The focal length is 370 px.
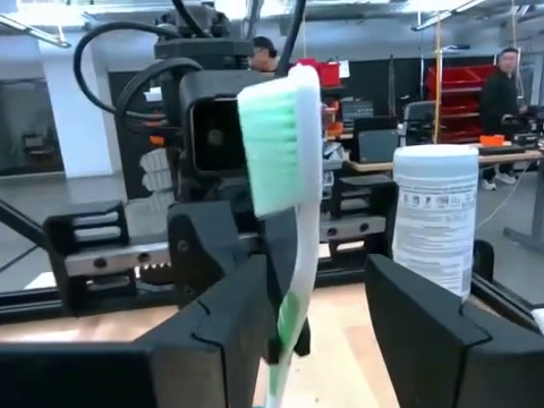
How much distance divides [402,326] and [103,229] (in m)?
0.157

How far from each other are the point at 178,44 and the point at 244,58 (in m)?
0.045

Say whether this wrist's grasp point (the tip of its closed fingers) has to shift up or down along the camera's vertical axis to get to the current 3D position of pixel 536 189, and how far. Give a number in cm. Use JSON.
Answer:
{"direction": "up", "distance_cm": 12.4}

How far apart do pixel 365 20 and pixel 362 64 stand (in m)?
0.641

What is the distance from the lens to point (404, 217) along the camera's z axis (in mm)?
489

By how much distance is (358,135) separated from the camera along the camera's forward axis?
2.120 meters

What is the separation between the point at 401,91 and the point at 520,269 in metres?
2.834

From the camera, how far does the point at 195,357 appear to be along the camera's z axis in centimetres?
4.6

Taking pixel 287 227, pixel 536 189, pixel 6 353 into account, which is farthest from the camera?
pixel 536 189

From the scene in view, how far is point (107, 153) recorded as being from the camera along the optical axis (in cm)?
512.5

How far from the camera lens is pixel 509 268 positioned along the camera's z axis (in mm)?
2390

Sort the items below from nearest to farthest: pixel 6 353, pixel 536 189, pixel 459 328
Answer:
pixel 6 353, pixel 459 328, pixel 536 189

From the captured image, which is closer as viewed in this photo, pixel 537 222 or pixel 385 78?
pixel 537 222

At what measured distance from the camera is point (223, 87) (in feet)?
0.647

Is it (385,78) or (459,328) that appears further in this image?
(385,78)

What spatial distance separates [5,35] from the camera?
4.688 meters

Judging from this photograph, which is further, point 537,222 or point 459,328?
point 537,222

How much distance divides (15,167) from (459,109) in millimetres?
5658

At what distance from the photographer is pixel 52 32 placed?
469.2 cm

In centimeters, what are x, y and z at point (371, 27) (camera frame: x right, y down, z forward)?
(125.7, -223.5, 459.3)

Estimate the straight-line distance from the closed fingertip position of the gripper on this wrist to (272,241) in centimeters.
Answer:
6.0

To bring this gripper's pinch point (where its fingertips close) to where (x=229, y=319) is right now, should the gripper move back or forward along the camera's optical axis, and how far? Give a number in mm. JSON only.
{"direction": "back", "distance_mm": 43}

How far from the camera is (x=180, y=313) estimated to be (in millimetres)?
69

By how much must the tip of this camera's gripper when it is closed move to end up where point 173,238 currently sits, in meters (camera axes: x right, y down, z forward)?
(-0.061, -0.002, 0.070)

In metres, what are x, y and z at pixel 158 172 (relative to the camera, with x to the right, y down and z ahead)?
(-0.794, -0.218, 2.571)

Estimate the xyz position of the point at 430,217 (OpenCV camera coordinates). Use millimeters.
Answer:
(201, 17, 461)

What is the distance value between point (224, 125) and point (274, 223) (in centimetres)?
6.2
